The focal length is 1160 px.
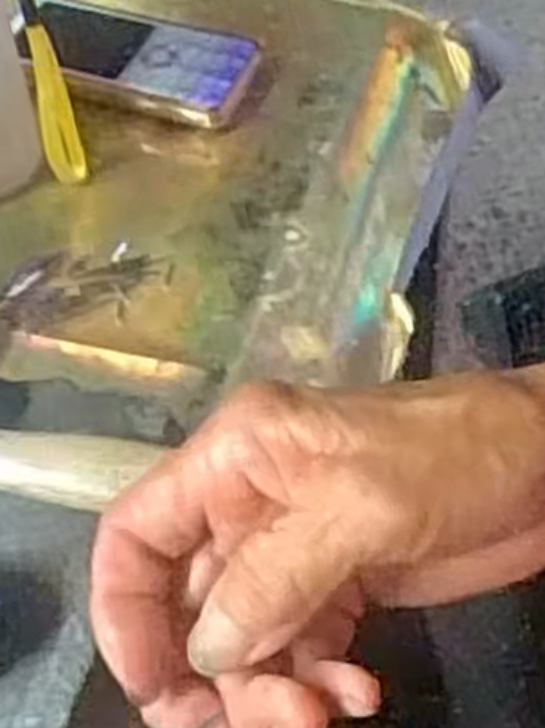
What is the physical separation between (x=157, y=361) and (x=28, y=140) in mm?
122

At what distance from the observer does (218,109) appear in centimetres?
52.8

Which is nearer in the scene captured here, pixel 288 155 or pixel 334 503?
pixel 334 503

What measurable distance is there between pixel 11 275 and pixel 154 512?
0.799ft

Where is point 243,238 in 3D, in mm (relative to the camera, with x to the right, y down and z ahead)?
(-12, -53, 494)

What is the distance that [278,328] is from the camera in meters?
0.468

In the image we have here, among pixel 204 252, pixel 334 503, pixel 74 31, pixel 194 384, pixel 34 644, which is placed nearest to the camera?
pixel 334 503

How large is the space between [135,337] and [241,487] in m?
0.209

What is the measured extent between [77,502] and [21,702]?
5.7 cm

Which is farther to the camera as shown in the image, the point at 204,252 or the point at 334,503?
the point at 204,252

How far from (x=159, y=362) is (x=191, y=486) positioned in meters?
0.190

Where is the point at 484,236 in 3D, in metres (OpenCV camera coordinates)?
(0.225, -0.136, 1.218)

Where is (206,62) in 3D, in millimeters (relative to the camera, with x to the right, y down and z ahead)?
(-31, -142, 546)

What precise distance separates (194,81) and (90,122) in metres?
0.052

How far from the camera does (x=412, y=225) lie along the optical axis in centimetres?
52.7

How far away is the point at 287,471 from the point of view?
264 millimetres

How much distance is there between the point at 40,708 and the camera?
31.2cm

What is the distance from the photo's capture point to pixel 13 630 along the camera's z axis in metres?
0.328

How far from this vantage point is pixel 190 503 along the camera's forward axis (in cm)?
27.0

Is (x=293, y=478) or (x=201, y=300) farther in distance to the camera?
(x=201, y=300)

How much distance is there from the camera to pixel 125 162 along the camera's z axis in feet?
1.761

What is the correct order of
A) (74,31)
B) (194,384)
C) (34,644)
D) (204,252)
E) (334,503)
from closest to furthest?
(334,503)
(34,644)
(194,384)
(204,252)
(74,31)

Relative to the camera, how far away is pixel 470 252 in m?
1.207
